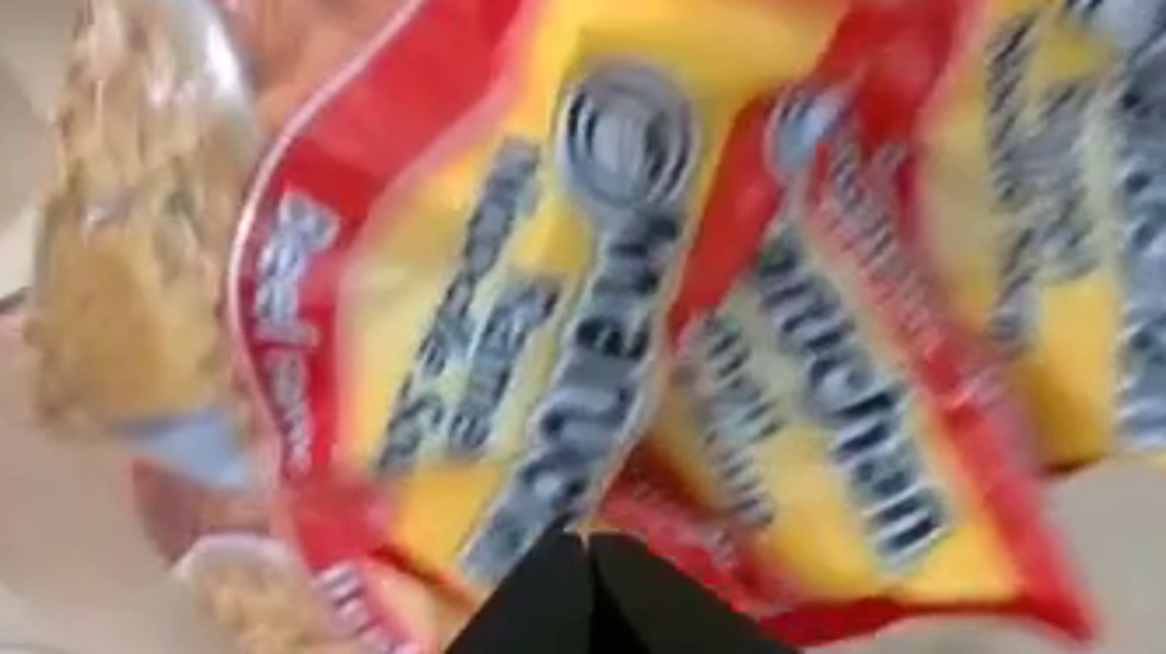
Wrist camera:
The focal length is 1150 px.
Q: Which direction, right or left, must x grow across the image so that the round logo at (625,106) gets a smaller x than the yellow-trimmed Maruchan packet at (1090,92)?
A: right
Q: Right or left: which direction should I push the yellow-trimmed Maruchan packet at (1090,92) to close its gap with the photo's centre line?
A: left
